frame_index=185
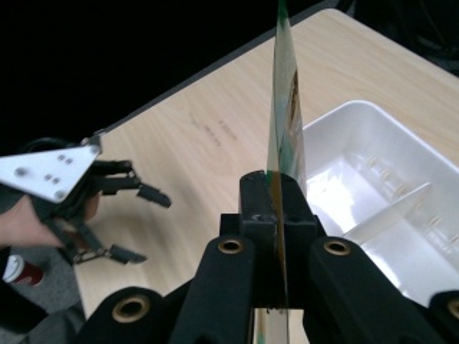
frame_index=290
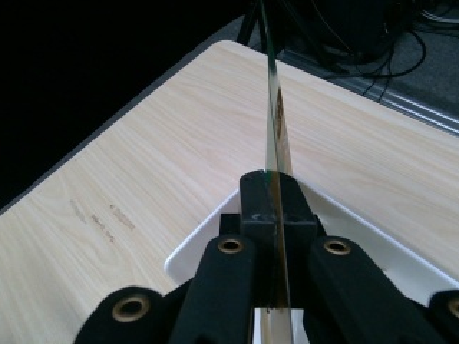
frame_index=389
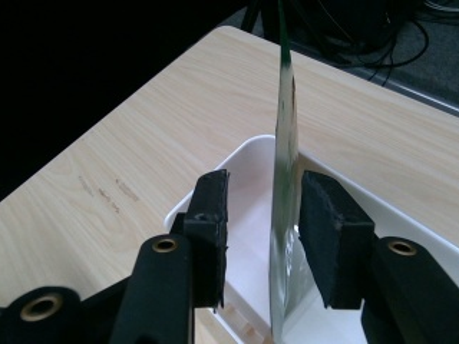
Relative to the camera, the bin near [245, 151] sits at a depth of 28.0 cm.
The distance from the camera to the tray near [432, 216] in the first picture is 33.2 cm.
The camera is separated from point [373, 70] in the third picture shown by 125.0 cm.
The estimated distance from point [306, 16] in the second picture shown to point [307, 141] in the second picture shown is 109.7 cm.
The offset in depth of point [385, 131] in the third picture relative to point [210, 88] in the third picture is -10.0 cm.
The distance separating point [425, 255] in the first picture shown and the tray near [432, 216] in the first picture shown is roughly 4.4 cm.
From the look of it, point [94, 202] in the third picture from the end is 37.2 cm from the camera.
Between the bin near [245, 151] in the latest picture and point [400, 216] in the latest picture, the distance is 13.3 cm.
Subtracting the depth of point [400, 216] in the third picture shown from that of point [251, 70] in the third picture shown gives 24.1 cm.
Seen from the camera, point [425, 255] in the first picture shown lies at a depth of 32.8 cm.
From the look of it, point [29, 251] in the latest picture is 38.0 cm from the camera.
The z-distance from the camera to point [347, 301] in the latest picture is 7.7 cm.
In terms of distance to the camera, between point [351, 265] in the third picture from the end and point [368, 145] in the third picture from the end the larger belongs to point [368, 145] in the third picture from the end.
